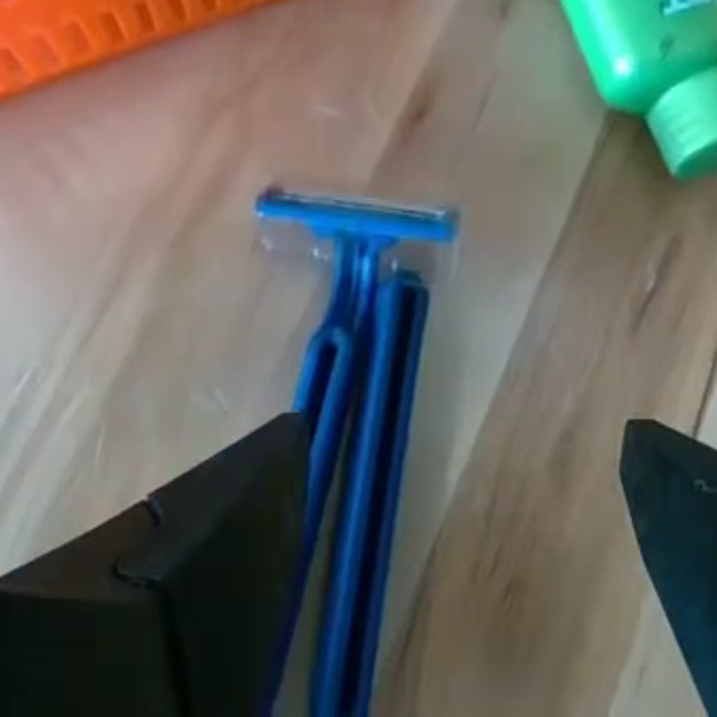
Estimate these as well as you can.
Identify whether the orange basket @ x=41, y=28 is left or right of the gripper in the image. Easy: left.
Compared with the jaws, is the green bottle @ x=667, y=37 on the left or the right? Right, no doubt.
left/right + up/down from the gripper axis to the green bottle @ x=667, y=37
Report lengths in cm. You'd move 4.3 cm to the right and 6.6 cm up.
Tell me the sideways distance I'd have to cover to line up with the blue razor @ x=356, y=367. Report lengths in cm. Best guess: 2.0 cm to the left.
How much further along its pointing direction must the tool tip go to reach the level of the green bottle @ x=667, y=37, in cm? Around 5.7 cm to go.
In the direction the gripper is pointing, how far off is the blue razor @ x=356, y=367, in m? It's 0.030 m.
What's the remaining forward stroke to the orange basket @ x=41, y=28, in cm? 4.8 cm from the fingertips.
